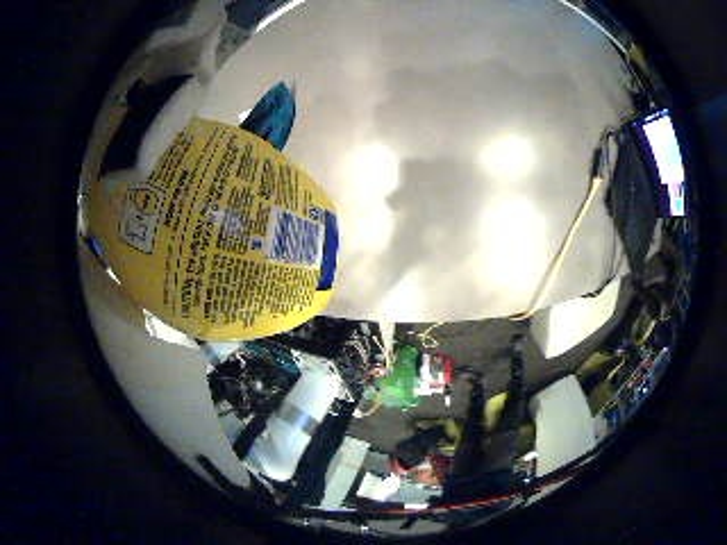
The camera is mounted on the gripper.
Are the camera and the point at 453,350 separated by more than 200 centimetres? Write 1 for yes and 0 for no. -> 0
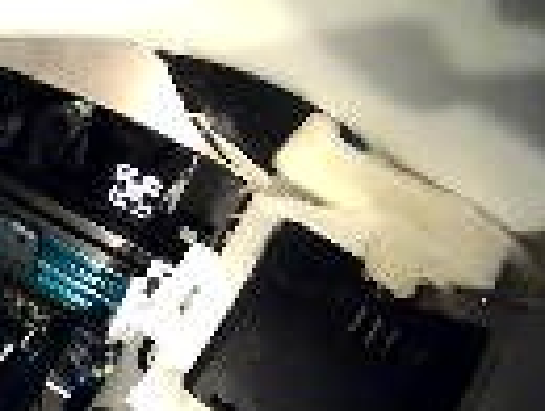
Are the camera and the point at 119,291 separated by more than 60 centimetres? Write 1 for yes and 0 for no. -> 0
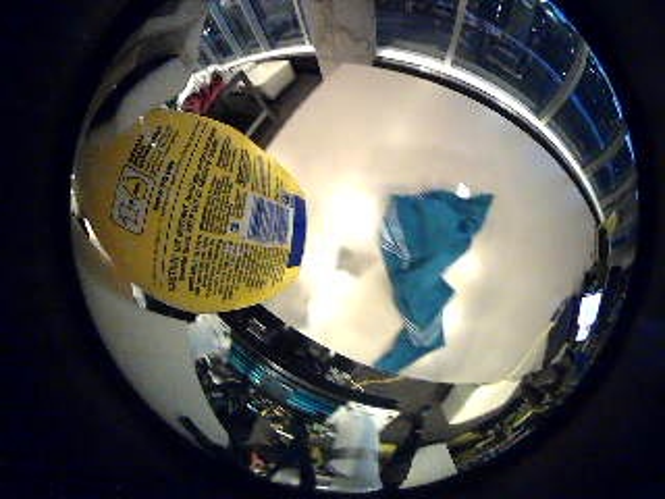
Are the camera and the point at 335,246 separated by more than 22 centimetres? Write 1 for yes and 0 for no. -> 1
